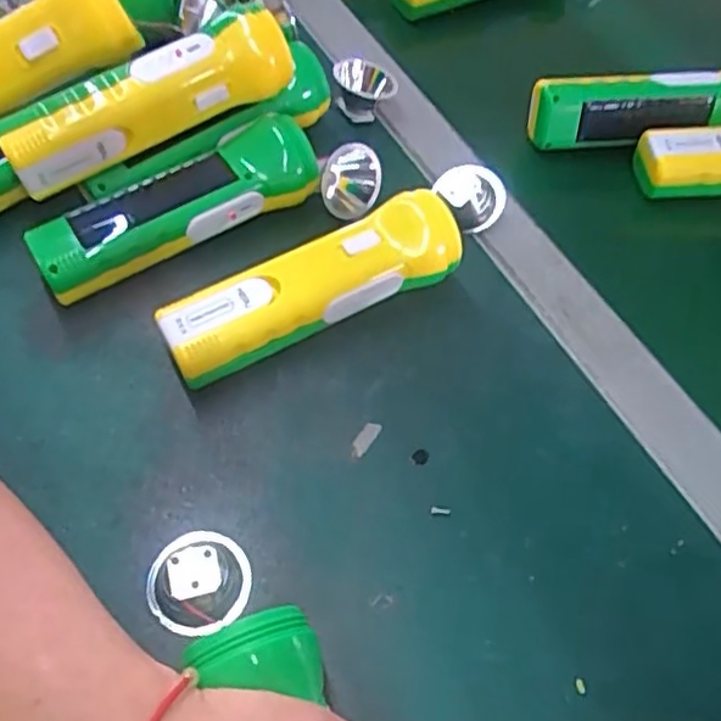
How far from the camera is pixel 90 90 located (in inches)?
15.18

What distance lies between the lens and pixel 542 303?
1.390 ft

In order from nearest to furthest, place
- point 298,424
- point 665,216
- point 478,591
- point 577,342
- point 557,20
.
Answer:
point 478,591 → point 298,424 → point 577,342 → point 665,216 → point 557,20

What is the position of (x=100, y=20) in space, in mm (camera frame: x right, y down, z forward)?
(-142, -186, 401)

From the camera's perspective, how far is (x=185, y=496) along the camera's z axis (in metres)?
0.351

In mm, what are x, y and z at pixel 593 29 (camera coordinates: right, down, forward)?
(218, -309, 686)

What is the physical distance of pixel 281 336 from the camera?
1.223 ft

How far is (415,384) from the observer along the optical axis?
15.31 inches

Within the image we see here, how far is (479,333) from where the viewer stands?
411 millimetres

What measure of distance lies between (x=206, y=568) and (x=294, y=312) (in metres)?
0.131

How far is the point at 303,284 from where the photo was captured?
1.229 ft

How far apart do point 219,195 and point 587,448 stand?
240 mm

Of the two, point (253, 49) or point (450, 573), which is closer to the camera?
point (450, 573)

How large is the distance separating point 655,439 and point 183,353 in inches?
9.65

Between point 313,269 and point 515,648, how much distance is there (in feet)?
0.669

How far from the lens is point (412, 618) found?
325 mm

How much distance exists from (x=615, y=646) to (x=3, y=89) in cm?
42.2

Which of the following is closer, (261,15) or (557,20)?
(261,15)

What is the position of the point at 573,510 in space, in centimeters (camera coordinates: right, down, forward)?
(10.3, 7.3, 35.6)

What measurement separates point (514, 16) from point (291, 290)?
0.403 meters

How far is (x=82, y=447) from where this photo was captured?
357 mm

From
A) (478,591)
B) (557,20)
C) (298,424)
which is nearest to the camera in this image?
(478,591)
